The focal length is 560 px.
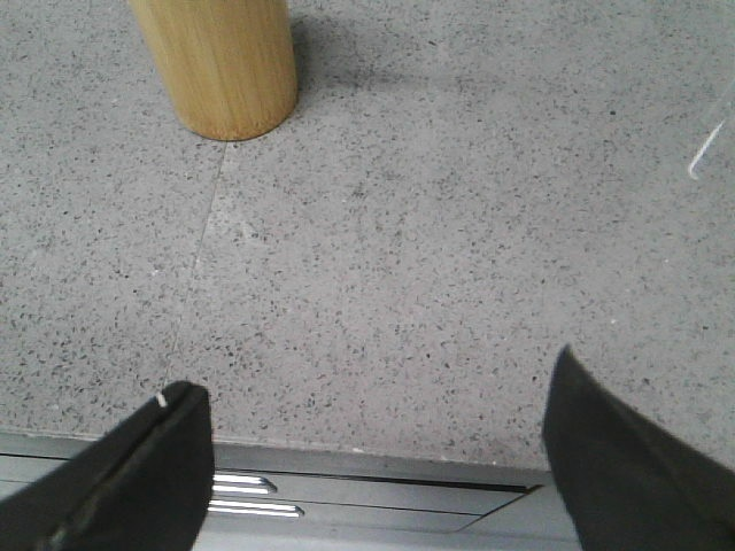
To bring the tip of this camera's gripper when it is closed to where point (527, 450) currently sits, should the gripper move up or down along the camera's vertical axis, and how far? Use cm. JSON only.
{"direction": "down", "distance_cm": 5.3}

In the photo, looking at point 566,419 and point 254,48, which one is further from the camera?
point 254,48

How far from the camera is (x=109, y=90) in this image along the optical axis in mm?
371

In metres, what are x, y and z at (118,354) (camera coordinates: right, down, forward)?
(-0.122, 0.046, 0.283)

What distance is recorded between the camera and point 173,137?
350 mm

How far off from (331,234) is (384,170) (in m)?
0.05

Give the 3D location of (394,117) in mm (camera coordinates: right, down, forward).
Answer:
(19, -91, 356)

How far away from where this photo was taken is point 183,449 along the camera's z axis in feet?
0.33

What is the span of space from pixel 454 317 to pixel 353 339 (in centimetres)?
5.3

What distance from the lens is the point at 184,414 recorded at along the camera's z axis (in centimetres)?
10.0

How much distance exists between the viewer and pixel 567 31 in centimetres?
39.2

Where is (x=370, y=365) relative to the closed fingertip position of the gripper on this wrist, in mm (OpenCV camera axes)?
(0, 19, 161)

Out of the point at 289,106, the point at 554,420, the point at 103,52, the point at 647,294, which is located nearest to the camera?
the point at 554,420

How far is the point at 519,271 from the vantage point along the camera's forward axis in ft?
0.99

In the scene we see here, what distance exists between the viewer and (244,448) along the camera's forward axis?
0.872 feet

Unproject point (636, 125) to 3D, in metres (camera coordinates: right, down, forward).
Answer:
(0.167, -0.084, 0.349)

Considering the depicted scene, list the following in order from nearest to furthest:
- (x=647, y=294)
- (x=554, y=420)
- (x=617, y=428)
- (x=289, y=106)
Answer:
(x=617, y=428) → (x=554, y=420) → (x=647, y=294) → (x=289, y=106)

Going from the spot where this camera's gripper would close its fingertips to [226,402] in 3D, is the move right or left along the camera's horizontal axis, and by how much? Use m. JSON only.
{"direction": "left", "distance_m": 0.068}

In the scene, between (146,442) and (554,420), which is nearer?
(146,442)

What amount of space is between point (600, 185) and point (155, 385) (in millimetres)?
264

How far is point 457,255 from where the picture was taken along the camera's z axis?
30.7 cm

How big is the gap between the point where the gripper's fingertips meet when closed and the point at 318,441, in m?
0.15

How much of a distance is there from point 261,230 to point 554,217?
0.16 meters

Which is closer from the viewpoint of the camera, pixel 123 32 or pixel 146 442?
pixel 146 442

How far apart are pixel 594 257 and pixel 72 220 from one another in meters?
0.29

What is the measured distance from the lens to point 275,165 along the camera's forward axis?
0.34 metres

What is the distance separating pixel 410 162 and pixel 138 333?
0.18 m
